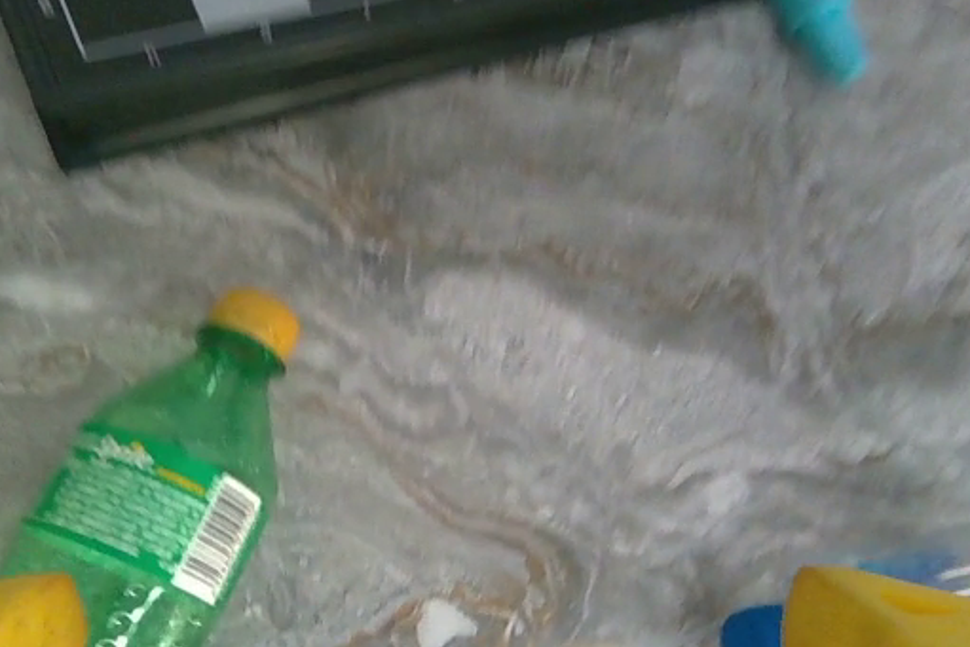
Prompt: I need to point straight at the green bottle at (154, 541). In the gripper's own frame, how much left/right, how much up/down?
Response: It's 6.9 centimetres left and 5.7 centimetres down in the gripper's frame.

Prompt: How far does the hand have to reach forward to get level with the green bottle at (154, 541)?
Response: 7.8 centimetres or so.

